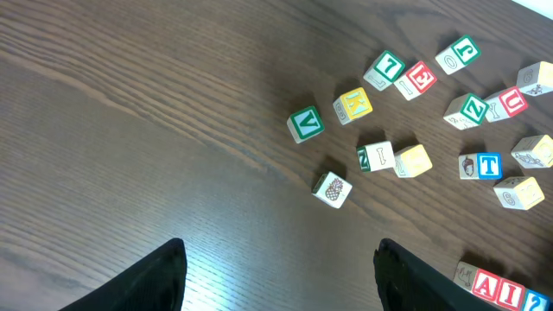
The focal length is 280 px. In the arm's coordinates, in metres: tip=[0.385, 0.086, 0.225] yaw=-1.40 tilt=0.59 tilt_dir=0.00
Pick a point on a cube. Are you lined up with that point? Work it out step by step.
Cube: pixel (333, 188)
Where the gripper would land: (255, 209)
Error right in the image ≈ 0.082 m
Error up in the image ≈ 0.023 m
Image right, in the arm's axes = (cos(yaw), sin(yaw)) = (cos(-1.40), sin(-1.40)) = (0.170, -0.985)
Image up, in the arm's axes = (-sin(yaw), cos(yaw)) = (0.985, 0.170)
Move = error right × image right + error up × image up = 0.082 × (0.170, -0.985) + 0.023 × (0.985, 0.170) = (0.037, -0.077) m
New position = tip + move = (0.385, 0.086) + (0.037, -0.077) = (0.422, 0.009) m
Distance to move = √(0.037² + (-0.077)²) = 0.085 m
Lined up (within 0.02 m)? 0.085 ≥ 0.02, so no
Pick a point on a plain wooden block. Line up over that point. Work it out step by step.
Plain wooden block: pixel (532, 150)
Where the gripper would land: (255, 209)
Error right in the image ≈ 0.329 m
Error up in the image ≈ 0.070 m
Image right, in the arm's axes = (cos(yaw), sin(yaw)) = (cos(-1.40), sin(-1.40)) = (0.170, -0.985)
Image up, in the arm's axes = (-sin(yaw), cos(yaw)) = (0.985, 0.170)
Move = error right × image right + error up × image up = 0.329 × (0.170, -0.985) + 0.070 × (0.985, 0.170) = (0.125, -0.312) m
New position = tip + move = (0.385, 0.086) + (0.125, -0.312) = (0.510, -0.226) m
Distance to move = √(0.125² + (-0.312)²) = 0.336 m
Lined up before the move (within 0.02 m)? 0.336 ≥ 0.02, so no
